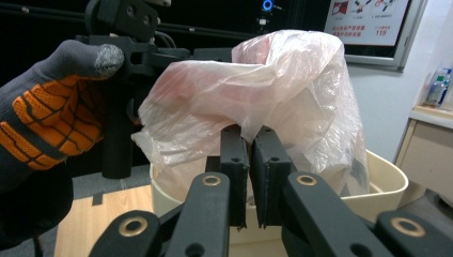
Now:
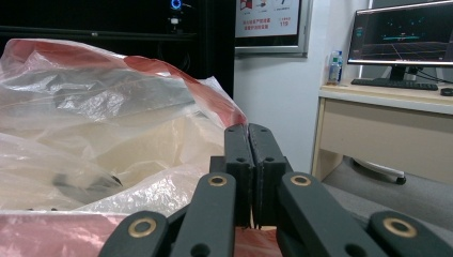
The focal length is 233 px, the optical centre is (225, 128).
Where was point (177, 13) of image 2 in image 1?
[267, 14]
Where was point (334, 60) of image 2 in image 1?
[439, 79]
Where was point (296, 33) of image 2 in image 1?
[394, 44]
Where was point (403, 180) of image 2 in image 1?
out of view
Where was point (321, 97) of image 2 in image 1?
[411, 119]
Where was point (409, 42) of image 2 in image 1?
out of view
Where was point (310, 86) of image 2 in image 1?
[400, 104]
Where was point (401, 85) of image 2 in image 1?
out of view
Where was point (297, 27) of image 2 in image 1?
[397, 37]
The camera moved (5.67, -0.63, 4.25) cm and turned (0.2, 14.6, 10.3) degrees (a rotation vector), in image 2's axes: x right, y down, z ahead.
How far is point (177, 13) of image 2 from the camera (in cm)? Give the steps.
In image 1: (267, 14)
Lens distortion: small
With the camera's turn undone = (267, 14) rotated by (-0.2, -14.6, -10.3) degrees = (187, 15)
Parallax in x = 187 - 177 = 10 px
Pixels from centre = 187 - 225 = -38 px
Depth = (focal length * move right - pixels from centre * move ahead) / parallax = (233 * 5.67 - (-38) * 4.25) / 10 = (1321.11 - (-161.5)) / 10 = 1482.61 / 10 = 148.3 cm
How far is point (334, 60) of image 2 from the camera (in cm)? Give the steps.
In image 1: (439, 79)
Lens distortion: small
With the camera's turn undone = (439, 79) rotated by (-0.2, -14.6, -10.3) degrees = (339, 61)
Parallax in x = 339 - 334 = 5 px, too small to triangulate
Estimated depth ~ 140.2 cm
